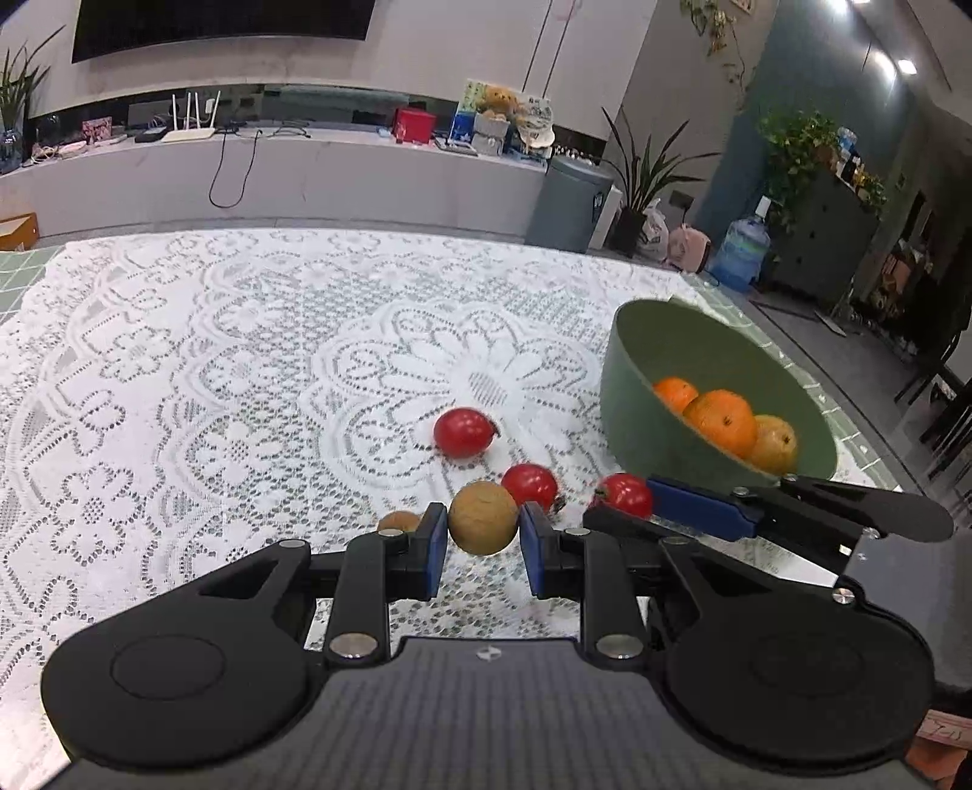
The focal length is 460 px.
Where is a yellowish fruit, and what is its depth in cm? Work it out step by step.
Pixel: (484, 508)
Edges: (482, 480), (482, 555)
Apparent span = 555 - 480 = 75 px
Real span: about 2.5 cm
Depth = focal length * real span / apparent span = 460 * 2.5 / 75 = 15.3 cm
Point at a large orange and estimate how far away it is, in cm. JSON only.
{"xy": [720, 415], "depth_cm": 22.4}
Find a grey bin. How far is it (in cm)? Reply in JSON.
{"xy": [575, 190], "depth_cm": 150.9}
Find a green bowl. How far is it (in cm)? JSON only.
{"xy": [656, 341], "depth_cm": 36.2}
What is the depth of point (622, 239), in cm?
203.4
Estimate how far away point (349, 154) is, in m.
1.376
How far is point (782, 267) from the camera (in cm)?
239.6
